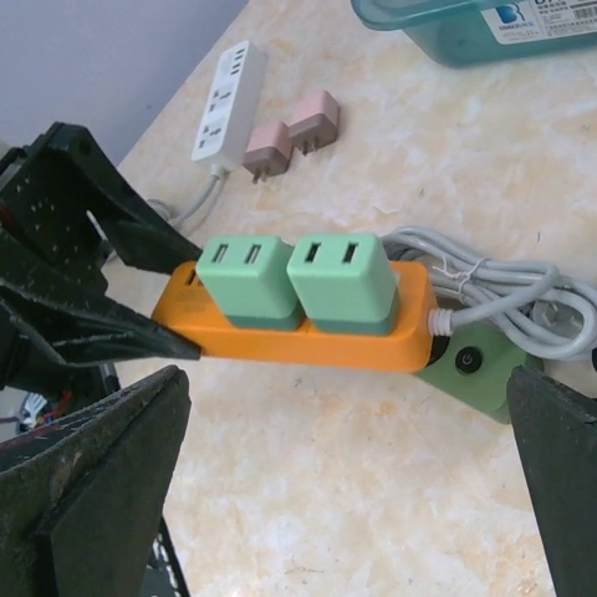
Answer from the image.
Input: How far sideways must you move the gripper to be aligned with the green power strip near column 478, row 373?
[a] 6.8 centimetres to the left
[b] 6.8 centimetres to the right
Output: b
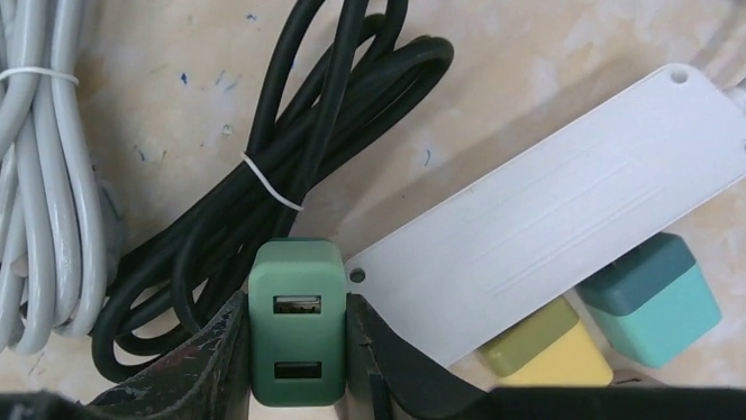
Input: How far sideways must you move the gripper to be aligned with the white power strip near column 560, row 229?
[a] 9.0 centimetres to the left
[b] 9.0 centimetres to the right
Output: b
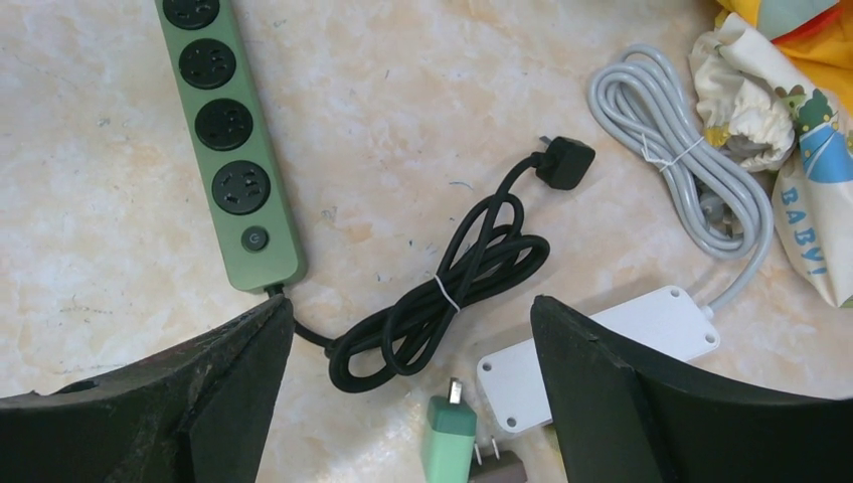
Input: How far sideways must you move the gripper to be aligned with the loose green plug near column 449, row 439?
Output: 1.7 centimetres to the right.
